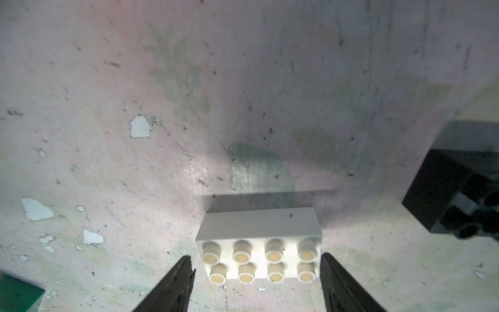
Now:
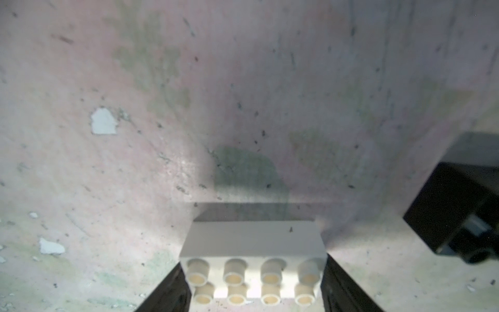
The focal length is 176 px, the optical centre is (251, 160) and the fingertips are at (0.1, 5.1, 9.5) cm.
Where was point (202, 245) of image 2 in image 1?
[215, 230]
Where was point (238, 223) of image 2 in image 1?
[249, 212]
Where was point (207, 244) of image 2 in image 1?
[220, 229]
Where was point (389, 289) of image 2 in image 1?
[396, 275]
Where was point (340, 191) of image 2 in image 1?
[341, 179]
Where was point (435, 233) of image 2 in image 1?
[429, 213]
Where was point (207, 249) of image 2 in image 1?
[220, 233]
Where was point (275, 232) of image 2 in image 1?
[277, 217]
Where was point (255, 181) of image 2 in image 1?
[265, 172]
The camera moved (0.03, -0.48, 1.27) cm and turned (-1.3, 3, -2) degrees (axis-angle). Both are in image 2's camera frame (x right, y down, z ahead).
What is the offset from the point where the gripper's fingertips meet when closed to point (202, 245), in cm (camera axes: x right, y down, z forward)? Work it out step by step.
Match in image 1: (215, 230)
Lens distortion: small
Without the rotation = (215, 230) rotated by (1.3, -3, 2) degrees = (203, 225)
Disparity in y = 225 − 245 = -20 px
Pixels from centre = 225 − 160 = 65 px
Depth = (focal length × move down − pixels from centre × move ahead) ÷ disparity = (176 × (-0.48) − 65 × 1.27) ÷ (-20) = (-84.48 − 82.55) ÷ (-20) = -167.03 ÷ (-20) = 8.4 cm
Right of the camera ≈ -2.4 cm
Down from the camera ≈ 3.8 cm
From the fingertips = (right, down, depth) − fingertips = (-2.4, 3.8, 8.4) − (0.1, 5.1, 9.5) = (-2.5, -1.3, -1.1) cm
Would the fingertips close on that exact spot? maybe
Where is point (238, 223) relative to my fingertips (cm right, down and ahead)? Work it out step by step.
Match in image 1: (249, 212)
Lens distortion: small, but non-square pixels can throw off triangulation
Depth by eye ≈ 8.9 cm
Right of the camera ≈ -0.7 cm
Down from the camera ≈ 3.0 cm
From the fingertips = (right, down, depth) − fingertips = (-0.7, 3.0, 8.9) − (0.1, 5.1, 9.5) = (-0.8, -2.1, -0.6) cm
Would the fingertips close on that exact spot? no
